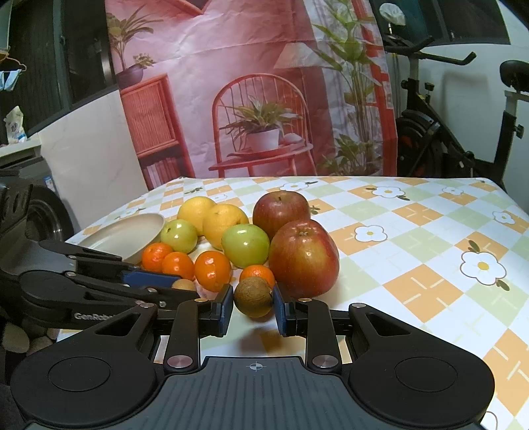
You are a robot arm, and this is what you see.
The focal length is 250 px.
To drag the washing machine drum away from the centre of the photo, which way should it be pulled, left or right? Left.
A robot reported the washing machine drum as the less distant object compared with the yellow citrus fruit located at (224, 215). Was that report accurate? No.
Numbering them 1 and 2 from the left in this photo, which gets number 1, the red apple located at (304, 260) or the yellow citrus fruit located at (224, 215)? The yellow citrus fruit.
Before grasping, the arm should get the washing machine drum into the image centre. Should the camera yaw left or right? Left.
Taking horizontal pixel position as a number rising toward the right, does the red apple score higher than the yellow citrus fruit located at (224, 215)? Yes.
